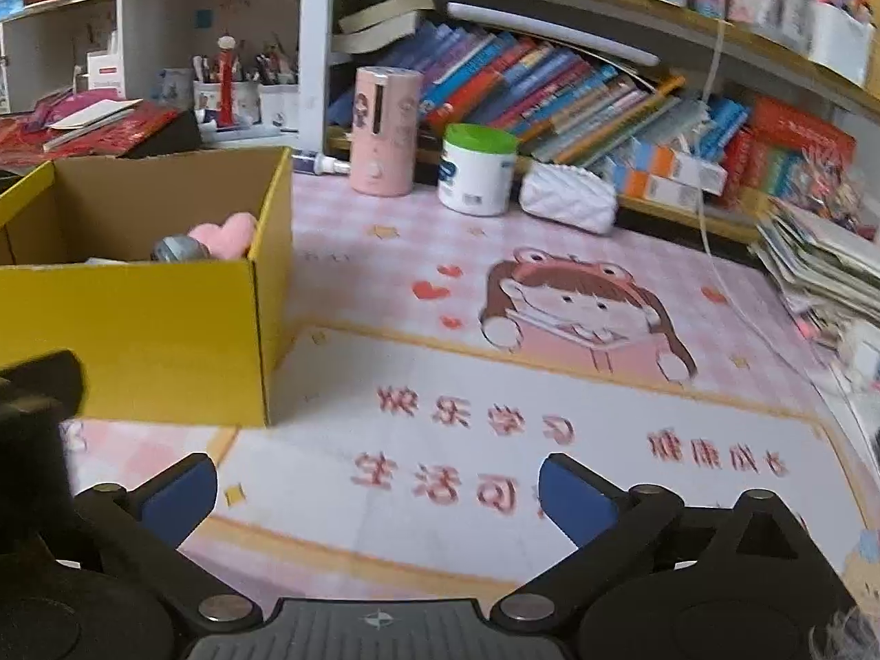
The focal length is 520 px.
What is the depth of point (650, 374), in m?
0.392
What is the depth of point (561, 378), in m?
0.380
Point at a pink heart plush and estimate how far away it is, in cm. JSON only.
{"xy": [230, 240], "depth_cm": 41.3}
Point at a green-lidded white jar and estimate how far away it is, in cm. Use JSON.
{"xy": [479, 156], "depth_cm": 57.8}
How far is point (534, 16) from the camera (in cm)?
63.1
